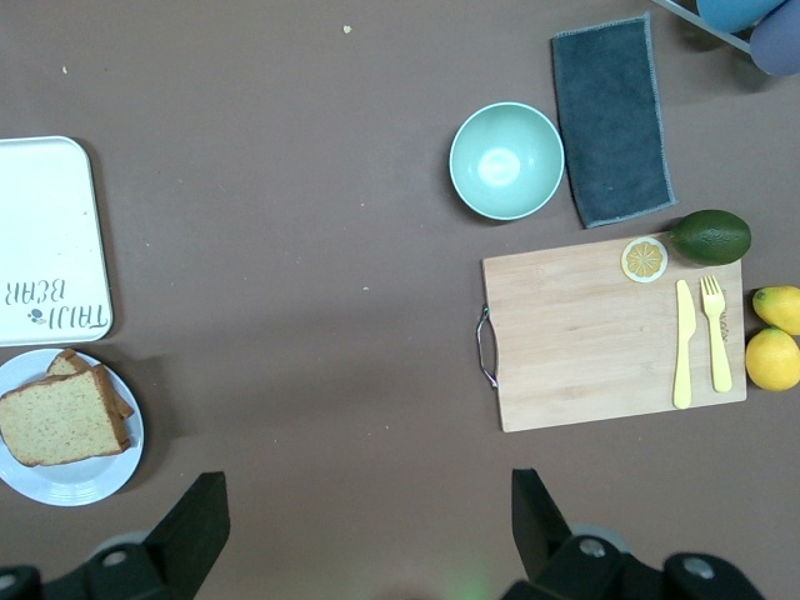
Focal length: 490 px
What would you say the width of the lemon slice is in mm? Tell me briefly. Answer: Around 59 millimetres across.
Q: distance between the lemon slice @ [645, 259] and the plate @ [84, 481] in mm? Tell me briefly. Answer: Approximately 806 millimetres.
